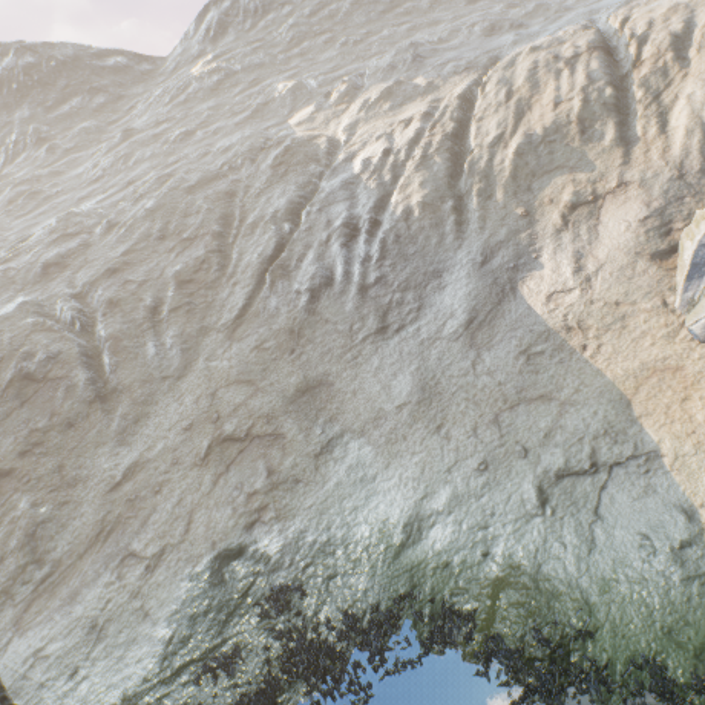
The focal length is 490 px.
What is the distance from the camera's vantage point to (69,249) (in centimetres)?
3871

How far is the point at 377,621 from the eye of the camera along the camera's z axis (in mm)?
12576

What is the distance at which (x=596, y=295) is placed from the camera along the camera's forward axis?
17.9 metres

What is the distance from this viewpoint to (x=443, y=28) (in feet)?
185

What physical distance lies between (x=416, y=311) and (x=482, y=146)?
12630 mm

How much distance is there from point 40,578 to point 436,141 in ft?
97.3

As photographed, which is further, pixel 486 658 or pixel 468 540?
pixel 468 540

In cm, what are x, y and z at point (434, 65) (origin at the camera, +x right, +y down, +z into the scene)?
(798, -2792, 4447)

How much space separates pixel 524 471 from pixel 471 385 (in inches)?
169

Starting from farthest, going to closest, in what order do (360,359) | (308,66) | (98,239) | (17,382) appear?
(308,66) > (98,239) > (17,382) > (360,359)

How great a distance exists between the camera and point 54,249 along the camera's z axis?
3917 centimetres

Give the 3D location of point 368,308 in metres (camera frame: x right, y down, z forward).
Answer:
(0.83, -2.19, 23.47)

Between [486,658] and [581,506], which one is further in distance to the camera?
[581,506]

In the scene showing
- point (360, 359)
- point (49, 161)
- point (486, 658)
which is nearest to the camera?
point (486, 658)

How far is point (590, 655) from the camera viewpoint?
10.1 meters

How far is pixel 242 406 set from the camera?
21.7m

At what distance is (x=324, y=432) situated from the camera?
19480 millimetres

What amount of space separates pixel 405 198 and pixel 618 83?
1387 centimetres

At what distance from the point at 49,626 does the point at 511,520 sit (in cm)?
1483

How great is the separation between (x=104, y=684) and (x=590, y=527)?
529 inches

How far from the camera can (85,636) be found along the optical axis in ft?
53.0

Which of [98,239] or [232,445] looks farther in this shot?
[98,239]

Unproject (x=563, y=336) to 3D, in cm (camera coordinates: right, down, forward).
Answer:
(773, -64, 1753)
